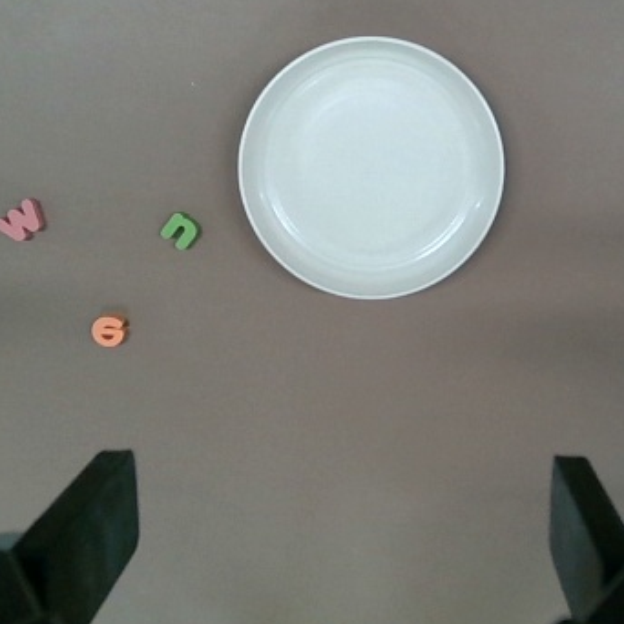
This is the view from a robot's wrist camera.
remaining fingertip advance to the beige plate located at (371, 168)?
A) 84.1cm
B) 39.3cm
B) 39.3cm
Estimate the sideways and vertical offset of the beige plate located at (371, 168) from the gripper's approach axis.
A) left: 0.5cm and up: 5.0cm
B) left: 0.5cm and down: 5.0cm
A) left: 0.5cm and up: 5.0cm
